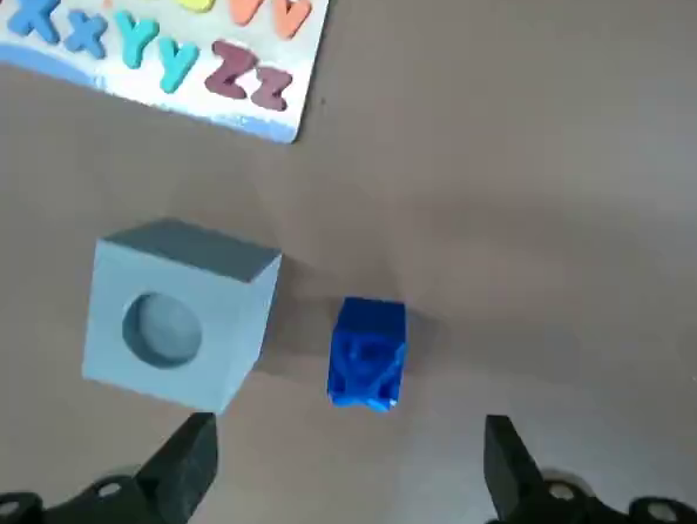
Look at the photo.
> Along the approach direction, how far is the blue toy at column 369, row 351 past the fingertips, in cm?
About 11.8 centimeters, forward only.
